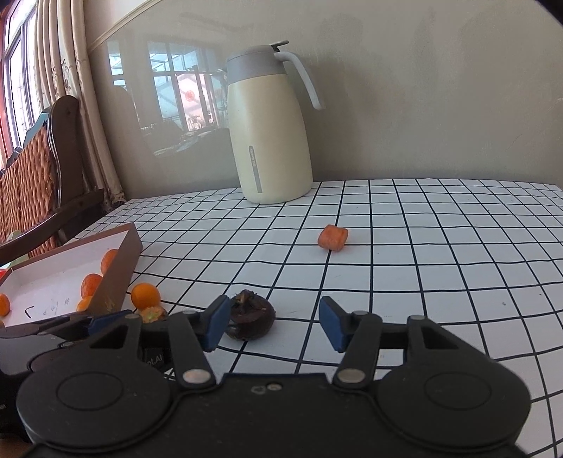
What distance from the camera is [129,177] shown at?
70.5 cm

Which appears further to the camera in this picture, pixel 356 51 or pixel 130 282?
pixel 356 51

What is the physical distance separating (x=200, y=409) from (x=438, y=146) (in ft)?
1.786

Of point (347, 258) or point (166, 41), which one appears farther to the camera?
point (166, 41)

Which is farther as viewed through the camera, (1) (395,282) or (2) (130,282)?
(2) (130,282)

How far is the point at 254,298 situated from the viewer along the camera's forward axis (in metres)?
0.204

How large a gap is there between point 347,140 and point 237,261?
335mm

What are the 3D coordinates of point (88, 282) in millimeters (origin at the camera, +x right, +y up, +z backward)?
(-219, -50, -247)

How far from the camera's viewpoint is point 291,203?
0.429 meters

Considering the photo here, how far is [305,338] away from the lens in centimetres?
18.9

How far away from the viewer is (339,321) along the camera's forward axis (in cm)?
9.4

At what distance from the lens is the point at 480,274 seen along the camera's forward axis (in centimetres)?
19.6

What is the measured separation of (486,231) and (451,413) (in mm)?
316

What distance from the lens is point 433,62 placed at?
0.339 meters

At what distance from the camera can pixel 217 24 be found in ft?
1.382

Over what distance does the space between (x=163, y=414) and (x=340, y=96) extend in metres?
0.523

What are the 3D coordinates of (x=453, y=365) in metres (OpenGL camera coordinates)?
(0.048, -0.034, -0.053)
